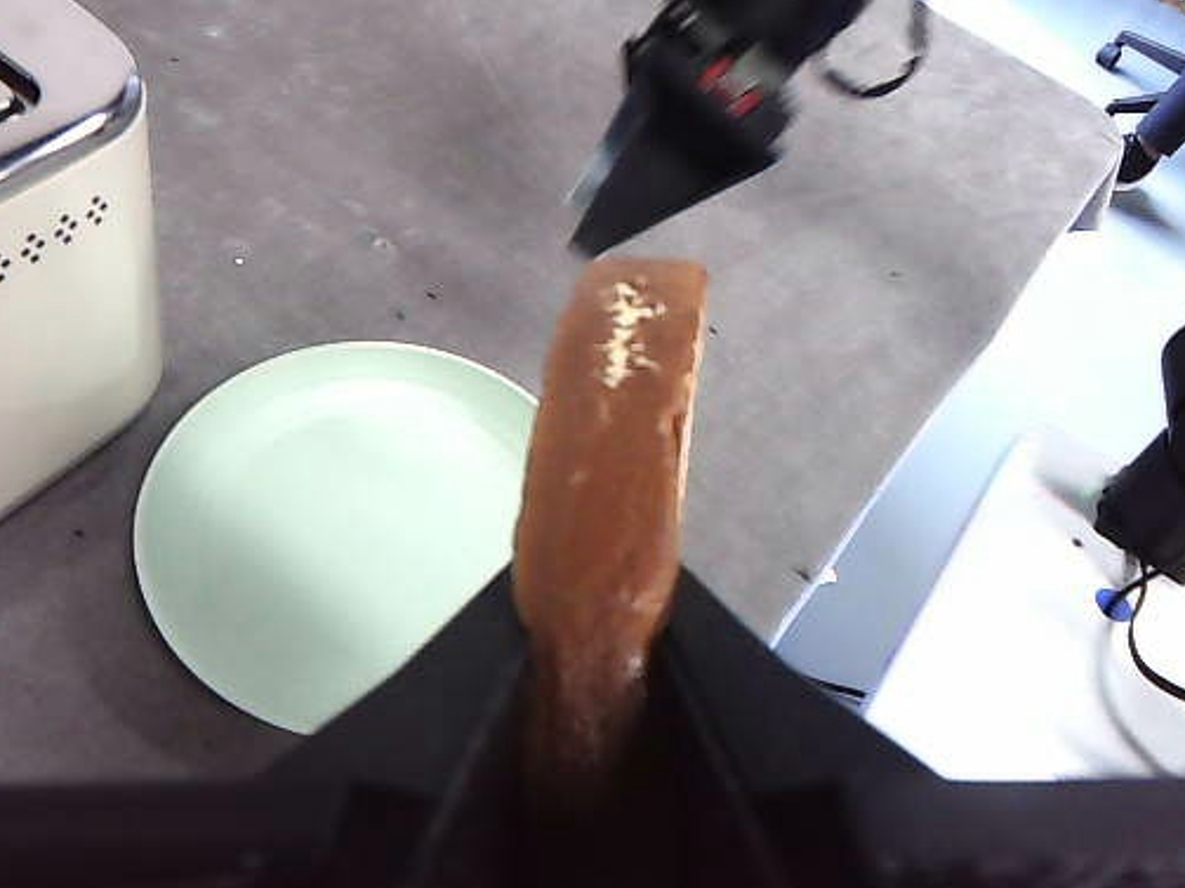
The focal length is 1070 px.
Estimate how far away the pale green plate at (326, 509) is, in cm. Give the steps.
Physical size ≈ 18.8 cm
Edge pixels: (180, 654), (471, 363)
Size in the image = √((471 - 180)² + (654 - 363)²) = 412 px
Depth = focal length × physical size / size in the image = 1070 × 18.8 / 412 = 48.8 cm
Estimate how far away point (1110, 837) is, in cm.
5.4
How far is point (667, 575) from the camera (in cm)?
10.2
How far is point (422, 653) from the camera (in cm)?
10.0
